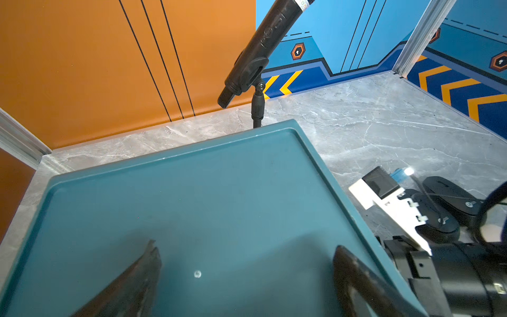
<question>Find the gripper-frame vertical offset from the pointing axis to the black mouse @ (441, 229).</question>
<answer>Move 5.8in down.</answer>
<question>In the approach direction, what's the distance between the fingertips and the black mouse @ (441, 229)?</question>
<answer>5.8in in the pointing direction.</answer>
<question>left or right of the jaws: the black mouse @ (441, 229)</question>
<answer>From what I can see, right.</answer>
